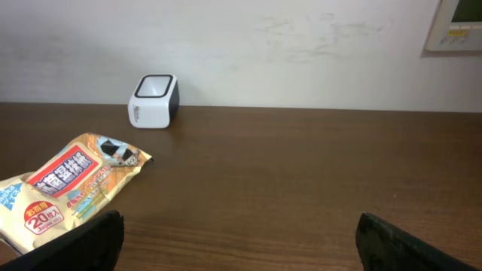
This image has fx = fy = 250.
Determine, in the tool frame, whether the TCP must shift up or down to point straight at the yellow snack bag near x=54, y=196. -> down
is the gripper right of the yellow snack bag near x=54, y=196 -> yes
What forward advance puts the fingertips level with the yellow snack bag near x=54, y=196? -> 0.168 metres
